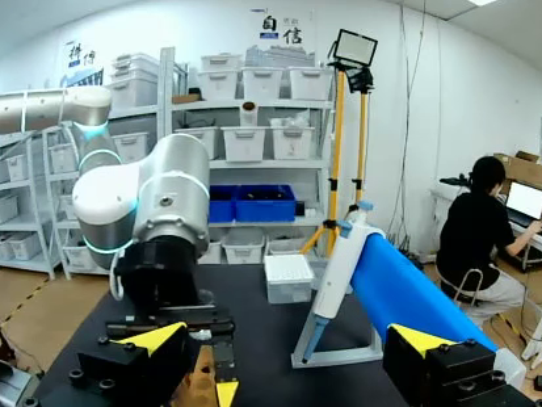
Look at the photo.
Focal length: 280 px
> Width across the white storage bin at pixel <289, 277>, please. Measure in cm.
10.3
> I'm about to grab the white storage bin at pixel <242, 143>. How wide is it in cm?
23.9
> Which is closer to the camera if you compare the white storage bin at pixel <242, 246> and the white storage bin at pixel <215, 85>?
white storage bin at pixel <215, 85>
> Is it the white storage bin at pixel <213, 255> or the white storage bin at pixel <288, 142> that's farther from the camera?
white storage bin at pixel <213, 255>
